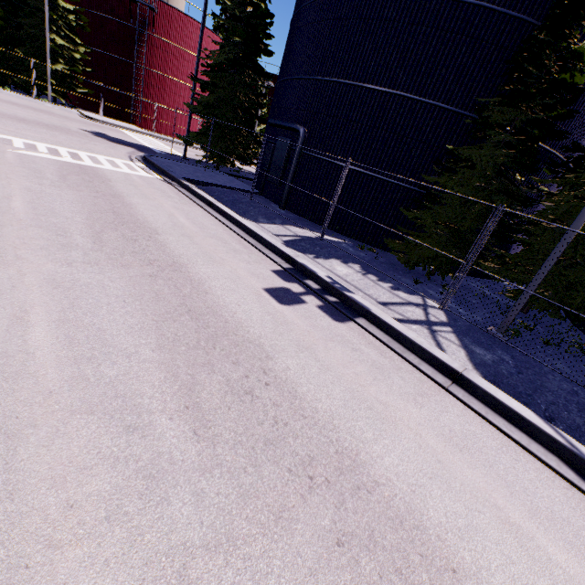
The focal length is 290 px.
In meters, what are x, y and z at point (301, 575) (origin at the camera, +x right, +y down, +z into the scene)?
(0.07, 2.20, 2.27)

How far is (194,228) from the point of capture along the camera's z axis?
8820mm

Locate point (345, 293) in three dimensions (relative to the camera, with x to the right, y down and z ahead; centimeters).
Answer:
(129, 3, 706)

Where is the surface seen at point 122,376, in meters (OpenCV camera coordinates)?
(-1.97, 0.97, 3.39)

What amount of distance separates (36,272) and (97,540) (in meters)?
4.18

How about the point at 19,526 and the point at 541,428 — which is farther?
the point at 541,428

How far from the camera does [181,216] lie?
31.1ft

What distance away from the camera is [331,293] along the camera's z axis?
7.33 meters

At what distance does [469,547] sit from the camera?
9.37 ft

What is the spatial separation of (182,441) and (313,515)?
143 cm

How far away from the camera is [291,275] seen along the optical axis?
25.6 feet

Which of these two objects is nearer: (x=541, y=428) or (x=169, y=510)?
(x=169, y=510)

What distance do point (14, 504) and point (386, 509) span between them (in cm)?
315

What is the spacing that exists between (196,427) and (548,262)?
28.7 feet

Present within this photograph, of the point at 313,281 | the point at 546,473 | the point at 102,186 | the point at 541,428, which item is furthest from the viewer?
the point at 102,186

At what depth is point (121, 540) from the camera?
7.00 feet

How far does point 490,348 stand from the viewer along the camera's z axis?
24.0 feet

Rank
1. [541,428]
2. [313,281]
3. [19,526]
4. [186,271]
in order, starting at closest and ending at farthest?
[19,526], [541,428], [186,271], [313,281]

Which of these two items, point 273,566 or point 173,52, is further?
point 173,52

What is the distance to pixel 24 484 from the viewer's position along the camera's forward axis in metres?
2.25

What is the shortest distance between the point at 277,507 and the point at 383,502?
45.0 inches

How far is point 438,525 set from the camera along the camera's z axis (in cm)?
296

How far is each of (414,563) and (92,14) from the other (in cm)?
4646
